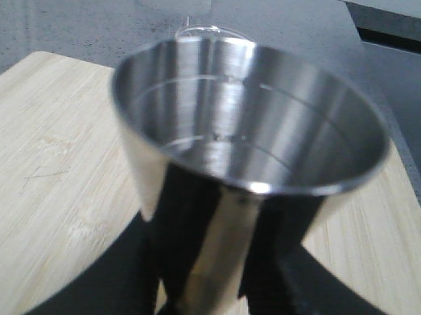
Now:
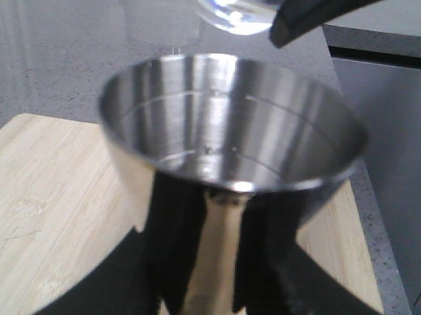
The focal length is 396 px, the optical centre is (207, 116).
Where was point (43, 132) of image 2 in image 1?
[64, 71]
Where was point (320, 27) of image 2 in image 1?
[344, 4]
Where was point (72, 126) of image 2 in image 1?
[95, 69]
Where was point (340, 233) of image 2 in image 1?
[396, 204]
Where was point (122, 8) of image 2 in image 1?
out of view
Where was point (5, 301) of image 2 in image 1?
[30, 244]
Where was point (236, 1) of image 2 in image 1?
out of view
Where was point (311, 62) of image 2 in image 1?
[339, 36]
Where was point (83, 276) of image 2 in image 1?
[118, 223]
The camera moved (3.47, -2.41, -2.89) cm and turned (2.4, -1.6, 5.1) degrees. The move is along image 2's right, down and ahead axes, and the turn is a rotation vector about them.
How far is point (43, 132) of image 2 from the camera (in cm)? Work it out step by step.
In image 1: (64, 71)
Lens distortion: small
Without the rotation = (64, 71) rotated by (-2.4, 1.6, -5.1) degrees = (74, 100)
Disparity in y = 100 - 132 = -32 px
Pixels from centre = 100 - 116 = -16 px
Depth = (focal length * move down - pixels from centre * move ahead) / disparity = (396 * (-2.41) - (-16) * (-2.89)) / (-32) = (-954.36 - 46.24) / (-32) = -1000.6 / (-32) = 31.3 cm
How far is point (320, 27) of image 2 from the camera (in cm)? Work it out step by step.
In image 1: (344, 4)
Lens distortion: small
Without the rotation = (344, 4) rotated by (-2.4, 1.6, -5.1) degrees = (345, 9)
Disparity in x = 345 - 320 = 25 px
Pixels from centre = 345 - 207 = 138 px
Depth = (focal length * move right - pixels from centre * move ahead) / disparity = (396 * 3.47 - 138 * (-2.89)) / 25 = (1374.12 - (-398.82)) / 25 = 1772.94 / 25 = 70.9 cm
